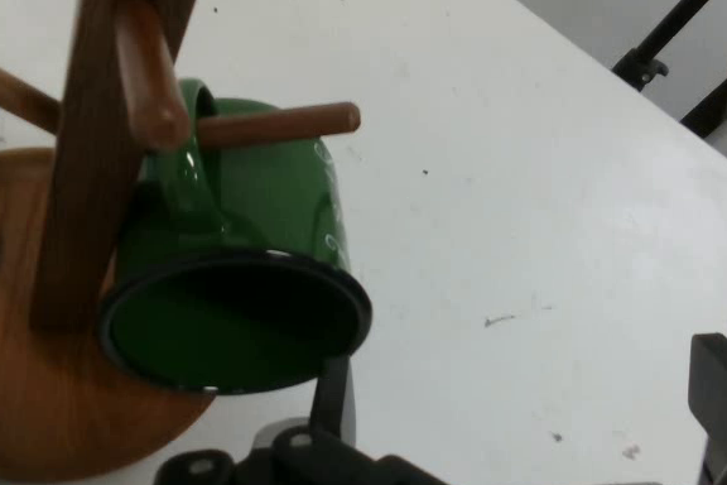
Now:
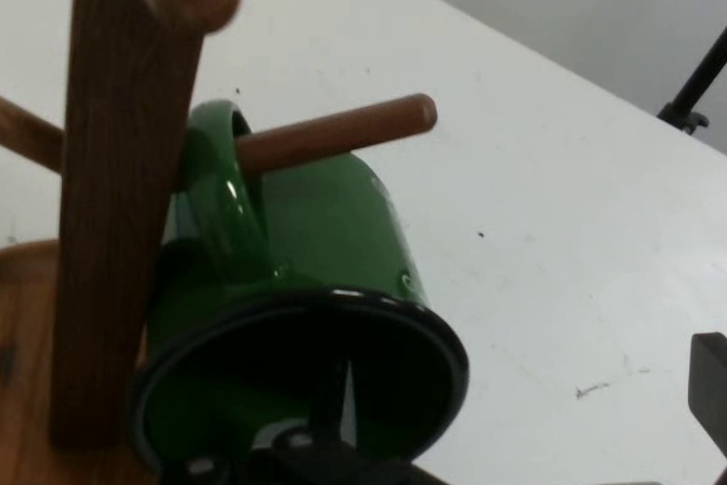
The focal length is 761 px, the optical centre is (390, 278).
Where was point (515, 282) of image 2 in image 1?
[449, 219]
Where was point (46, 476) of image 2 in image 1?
[25, 353]
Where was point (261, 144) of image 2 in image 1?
[219, 128]
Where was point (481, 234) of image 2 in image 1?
[422, 170]
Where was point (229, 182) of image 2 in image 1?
[188, 153]
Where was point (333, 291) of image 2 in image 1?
[268, 250]
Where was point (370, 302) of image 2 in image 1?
[295, 261]
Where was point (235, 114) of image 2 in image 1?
[201, 90]
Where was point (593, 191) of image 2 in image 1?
[537, 138]
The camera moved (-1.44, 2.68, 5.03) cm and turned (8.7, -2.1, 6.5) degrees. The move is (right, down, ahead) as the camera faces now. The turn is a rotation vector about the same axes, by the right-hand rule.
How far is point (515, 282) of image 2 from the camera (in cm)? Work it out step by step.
Match in image 1: (449, 219)
Lens distortion: small
Corrected for the turn = (449, 219) rotated by (-8.7, 2.1, -6.5) degrees = (477, 327)
Parallax in y = 327 - 282 = 45 px
Pixels from centre = 327 - 278 = 49 px
Depth = (focal length × move down - pixels from centre × move ahead) / parallax = (761 × 2.68 - 49 × 5.03) / 45 = (2039.48 - 246.47) / 45 = 1793.01 / 45 = 39.8 cm
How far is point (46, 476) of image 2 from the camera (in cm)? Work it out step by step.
Match in image 1: (25, 353)
Lens distortion: small
Corrected for the turn = (25, 353) rotated by (-8.7, 2.1, -6.5) degrees = (66, 510)
Parallax in y = 510 - 476 = 34 px
Pixels from centre = 510 - 278 = 232 px
Depth = (focal length × move down - pixels from centre × move ahead) / parallax = (761 × 2.68 - 232 × 5.03) / 34 = (2039.48 - 1166.96) / 34 = 872.52 / 34 = 25.7 cm
